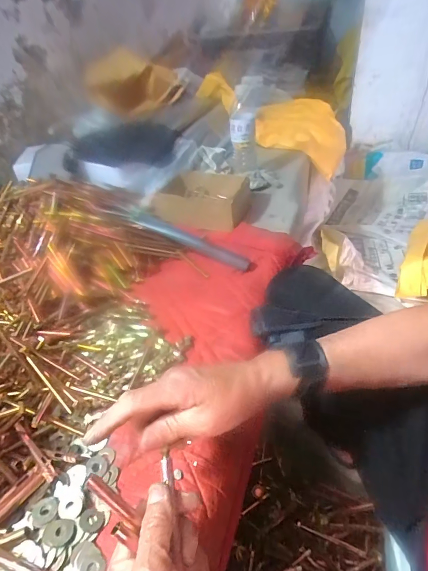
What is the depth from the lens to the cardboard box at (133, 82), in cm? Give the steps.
Opposite edges: (89, 65), (172, 103)
Physical size across the view ≈ 31.0 cm
Size in the image = √((172 - 89)² + (103 - 65)²) = 91 px
Focal length ≈ 350 px
Distance = focal length · physical size / size in the image = 350 · 31.0 / 91 = 119.2 cm
